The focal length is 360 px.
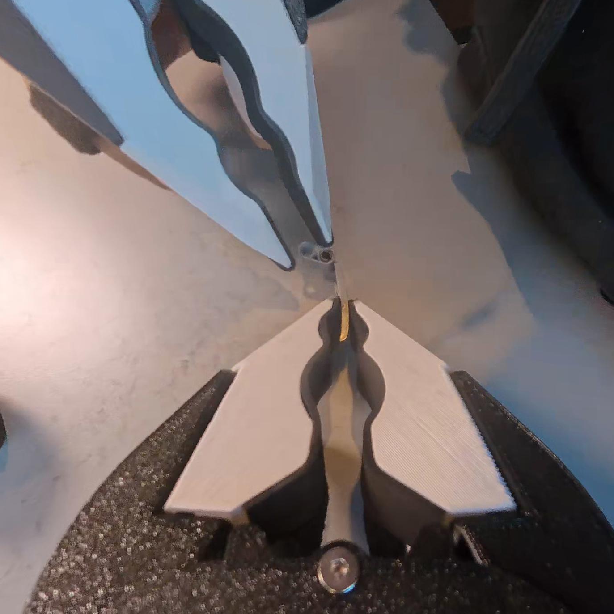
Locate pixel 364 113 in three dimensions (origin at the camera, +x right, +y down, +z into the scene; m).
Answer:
(0.033, -0.106, 0.210)

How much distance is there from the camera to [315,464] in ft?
0.229

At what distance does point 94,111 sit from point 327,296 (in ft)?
0.330

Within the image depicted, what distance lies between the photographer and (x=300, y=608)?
0.146 ft

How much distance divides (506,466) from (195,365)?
133 millimetres

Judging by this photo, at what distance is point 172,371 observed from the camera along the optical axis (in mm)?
165

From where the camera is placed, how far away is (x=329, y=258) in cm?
17.4

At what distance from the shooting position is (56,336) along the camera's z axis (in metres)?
0.179

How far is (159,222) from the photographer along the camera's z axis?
0.647 ft

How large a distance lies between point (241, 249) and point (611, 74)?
156 millimetres

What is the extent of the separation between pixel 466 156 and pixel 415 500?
0.184 meters

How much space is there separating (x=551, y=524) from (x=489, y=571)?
0.018m

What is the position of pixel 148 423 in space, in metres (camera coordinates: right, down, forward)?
(-0.066, 0.050, 0.157)

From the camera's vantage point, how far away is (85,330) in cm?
17.8

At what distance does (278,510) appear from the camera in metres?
0.065

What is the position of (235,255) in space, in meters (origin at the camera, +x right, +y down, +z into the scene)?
(-0.033, -0.024, 0.184)

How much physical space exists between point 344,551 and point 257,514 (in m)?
0.018

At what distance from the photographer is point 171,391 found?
161 mm
